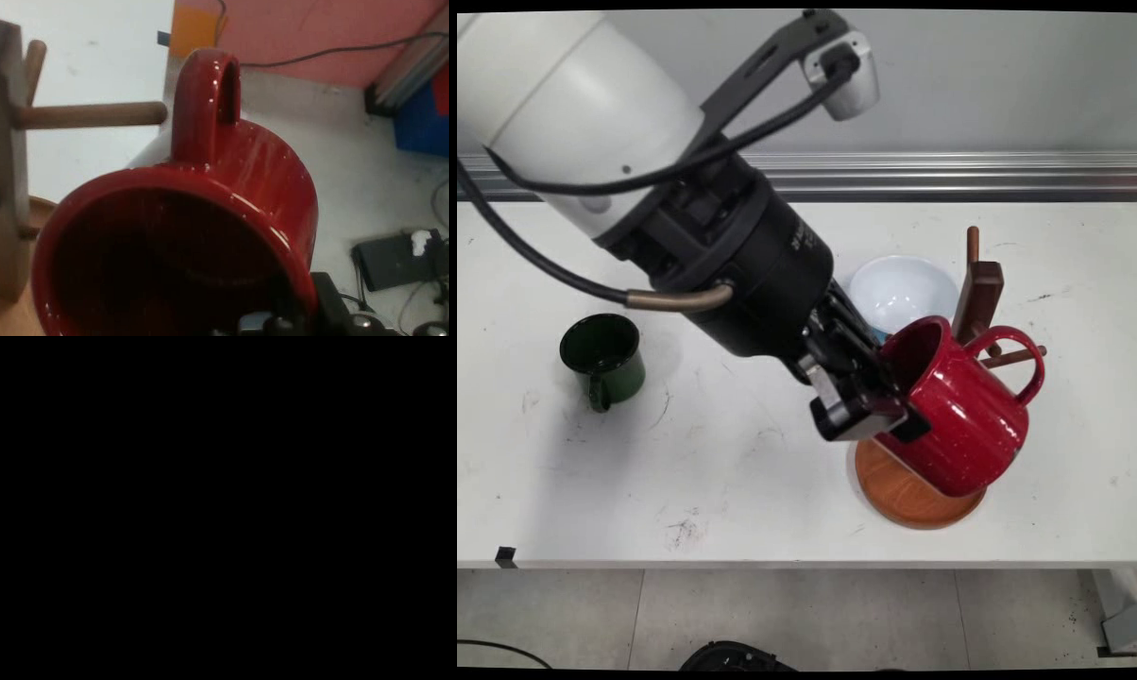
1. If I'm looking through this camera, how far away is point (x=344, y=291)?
1.23 meters.
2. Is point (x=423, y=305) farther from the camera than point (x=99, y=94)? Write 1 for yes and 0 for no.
1
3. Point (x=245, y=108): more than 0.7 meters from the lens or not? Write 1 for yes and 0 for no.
1
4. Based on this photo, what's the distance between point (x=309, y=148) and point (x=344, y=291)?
0.34 meters.
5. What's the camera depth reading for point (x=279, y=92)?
1.42 meters.
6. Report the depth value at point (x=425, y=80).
1.35 meters.
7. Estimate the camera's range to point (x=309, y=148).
1.38 meters.
